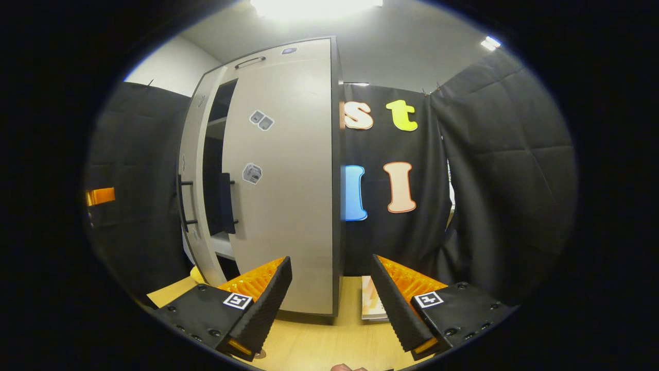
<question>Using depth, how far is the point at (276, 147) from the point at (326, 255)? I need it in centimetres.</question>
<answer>I'd say 27.0 centimetres.</answer>
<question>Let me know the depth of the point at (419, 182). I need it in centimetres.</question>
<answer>The point at (419, 182) sits about 86.6 centimetres away.</answer>
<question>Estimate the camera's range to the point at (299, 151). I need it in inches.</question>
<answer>Somewhere near 11.7 inches.</answer>
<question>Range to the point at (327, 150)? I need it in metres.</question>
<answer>It's roughly 0.296 metres from the lens.</answer>
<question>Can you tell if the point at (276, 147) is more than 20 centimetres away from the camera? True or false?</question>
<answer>true</answer>
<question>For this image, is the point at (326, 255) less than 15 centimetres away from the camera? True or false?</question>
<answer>false</answer>
